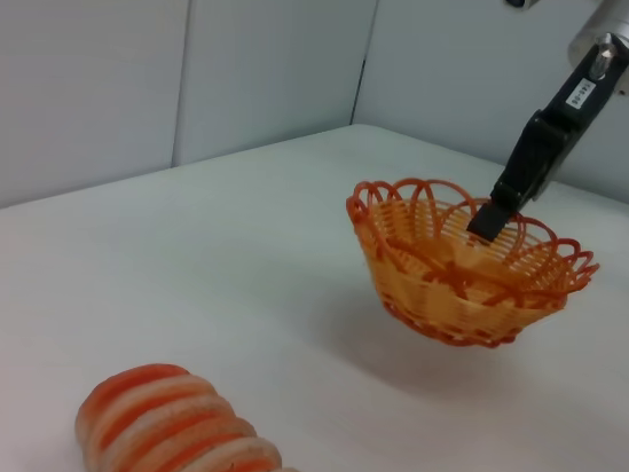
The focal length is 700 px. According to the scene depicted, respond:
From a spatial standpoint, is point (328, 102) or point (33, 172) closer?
point (33, 172)

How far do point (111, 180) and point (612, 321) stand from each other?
401 millimetres

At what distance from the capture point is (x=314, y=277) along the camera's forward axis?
48.5cm

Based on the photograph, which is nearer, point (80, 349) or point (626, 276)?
point (80, 349)

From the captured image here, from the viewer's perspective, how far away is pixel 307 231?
1.831 ft

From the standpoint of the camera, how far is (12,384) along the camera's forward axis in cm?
32.3

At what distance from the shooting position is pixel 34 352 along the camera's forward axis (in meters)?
0.348

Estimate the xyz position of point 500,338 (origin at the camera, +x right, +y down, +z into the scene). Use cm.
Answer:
(10.0, 5.5, 38.1)

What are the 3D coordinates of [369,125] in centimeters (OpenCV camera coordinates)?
(7.3, -14.8, 93.7)

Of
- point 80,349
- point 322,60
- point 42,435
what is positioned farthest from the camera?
point 322,60

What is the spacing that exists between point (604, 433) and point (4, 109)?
415 millimetres

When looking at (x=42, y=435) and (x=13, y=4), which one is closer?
(x=42, y=435)

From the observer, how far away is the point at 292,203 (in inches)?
24.09

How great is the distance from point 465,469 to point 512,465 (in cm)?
2.6

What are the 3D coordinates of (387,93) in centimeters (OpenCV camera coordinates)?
(9.5, -18.6, 91.4)

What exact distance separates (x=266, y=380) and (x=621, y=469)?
0.602 feet

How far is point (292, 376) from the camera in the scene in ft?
1.223

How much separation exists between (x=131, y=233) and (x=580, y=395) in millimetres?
311

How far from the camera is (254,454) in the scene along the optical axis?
0.818 feet

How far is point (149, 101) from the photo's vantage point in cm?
57.8

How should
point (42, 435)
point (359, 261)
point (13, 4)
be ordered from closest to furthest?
1. point (42, 435)
2. point (13, 4)
3. point (359, 261)

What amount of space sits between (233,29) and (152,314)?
0.338m

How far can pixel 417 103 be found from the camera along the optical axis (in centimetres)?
89.8
